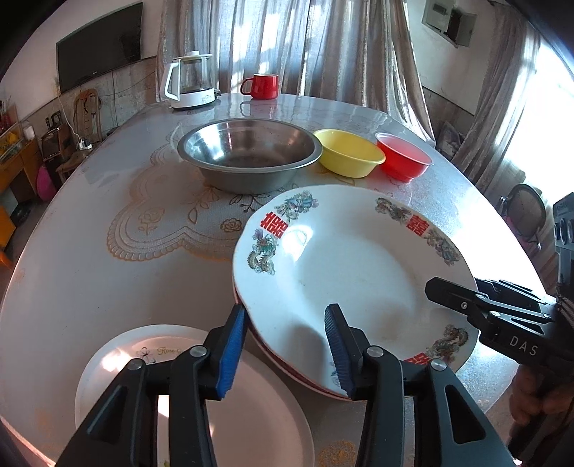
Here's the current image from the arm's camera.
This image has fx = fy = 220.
Estimate how far from the lens the red bowl located at (404, 158) is.
[A] 0.142 metres
[B] 0.570 metres
[C] 0.284 metres
=> C
please estimate depth for the steel bowl located at (251, 151)
[A] 0.573 metres
[B] 0.286 metres
[C] 0.143 metres
[D] 0.071 metres
=> B
From this vantage point, how far off is the spot at (126, 238)?
[A] 0.189 metres
[B] 0.040 metres
[C] 0.087 metres
[D] 0.410 metres
=> A
Report the depth value at the red mug located at (262, 86).
[A] 1.042 metres
[B] 0.547 metres
=> B
